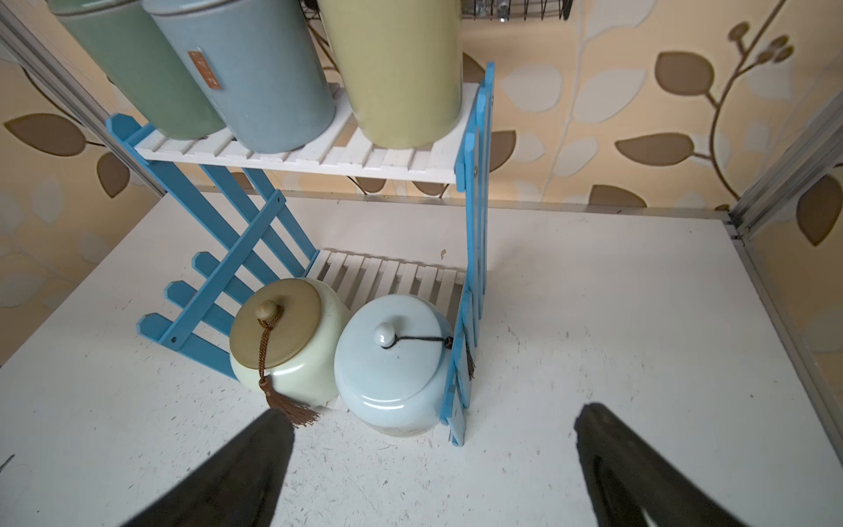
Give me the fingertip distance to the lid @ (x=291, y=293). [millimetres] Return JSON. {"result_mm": 277}
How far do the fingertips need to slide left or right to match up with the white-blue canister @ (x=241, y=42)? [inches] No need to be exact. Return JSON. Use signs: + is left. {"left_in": 4}
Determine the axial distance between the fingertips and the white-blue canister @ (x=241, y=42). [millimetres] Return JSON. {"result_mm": 131}
